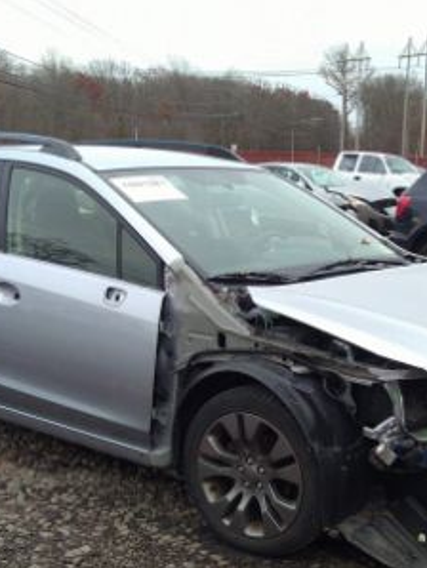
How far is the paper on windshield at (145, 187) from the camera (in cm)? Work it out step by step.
Edge pixels: (111, 179), (187, 198)
Real size ≈ 38.1 cm
Size in pixels = √((187 − 111)² + (198 − 179)²) = 78 px
Focal length ≈ 860 px
Distance = focal length × real size / size in pixels = 860 × 38.1 / 78 = 420.1 cm
